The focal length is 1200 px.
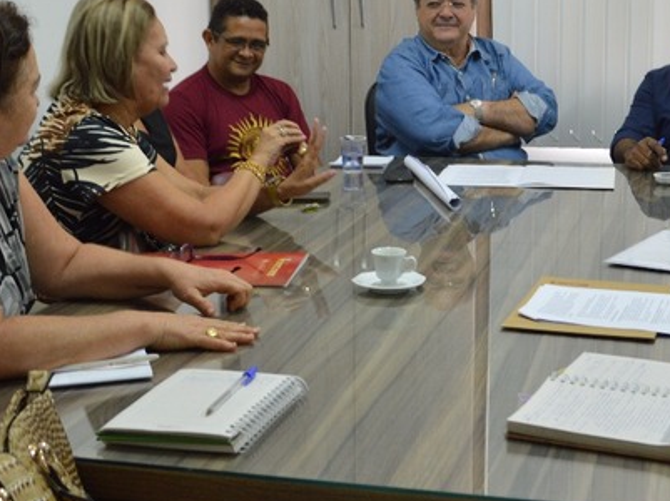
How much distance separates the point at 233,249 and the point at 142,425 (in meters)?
1.14

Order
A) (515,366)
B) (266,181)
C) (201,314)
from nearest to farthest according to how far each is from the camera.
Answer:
(515,366), (201,314), (266,181)

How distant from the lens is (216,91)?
153 inches

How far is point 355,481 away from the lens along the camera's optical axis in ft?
4.38

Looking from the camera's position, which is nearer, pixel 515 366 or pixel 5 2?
pixel 515 366

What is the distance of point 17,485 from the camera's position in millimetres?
1215

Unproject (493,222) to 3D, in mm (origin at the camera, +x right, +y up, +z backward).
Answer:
(370, 64, -2779)

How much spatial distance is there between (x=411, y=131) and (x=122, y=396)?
250 cm

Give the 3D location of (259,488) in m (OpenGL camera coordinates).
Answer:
(-0.08, -0.26, -1.36)

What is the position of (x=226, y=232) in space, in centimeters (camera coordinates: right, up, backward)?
(-24, 4, -266)

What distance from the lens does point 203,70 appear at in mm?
3954

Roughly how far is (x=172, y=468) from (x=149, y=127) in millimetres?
2179

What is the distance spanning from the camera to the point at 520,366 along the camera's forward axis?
1.70m

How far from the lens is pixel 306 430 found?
4.90ft

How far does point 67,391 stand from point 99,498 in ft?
0.82

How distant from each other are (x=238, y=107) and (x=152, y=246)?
4.33 ft

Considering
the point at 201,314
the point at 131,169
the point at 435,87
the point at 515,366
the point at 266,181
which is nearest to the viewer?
the point at 515,366

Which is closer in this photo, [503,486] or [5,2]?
[503,486]

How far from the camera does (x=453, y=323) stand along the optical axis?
1.94 metres

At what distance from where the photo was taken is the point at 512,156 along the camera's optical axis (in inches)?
162

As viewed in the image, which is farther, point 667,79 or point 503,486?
point 667,79

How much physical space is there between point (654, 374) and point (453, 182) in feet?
5.87

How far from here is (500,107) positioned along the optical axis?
4.09 m
